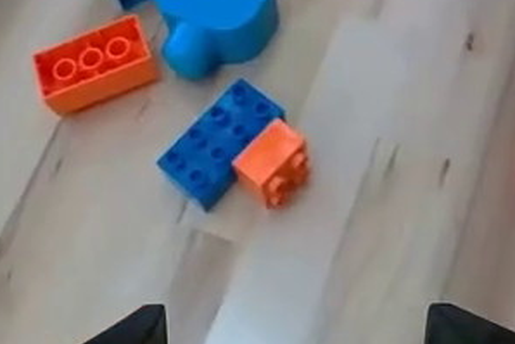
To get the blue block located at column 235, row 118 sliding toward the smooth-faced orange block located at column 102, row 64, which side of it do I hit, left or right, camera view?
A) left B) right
B
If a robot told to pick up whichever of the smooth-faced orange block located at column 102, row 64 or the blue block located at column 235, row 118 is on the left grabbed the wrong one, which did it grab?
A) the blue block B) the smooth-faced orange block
A
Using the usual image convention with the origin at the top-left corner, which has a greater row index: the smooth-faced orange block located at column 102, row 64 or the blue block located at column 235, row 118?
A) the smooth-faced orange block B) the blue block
B
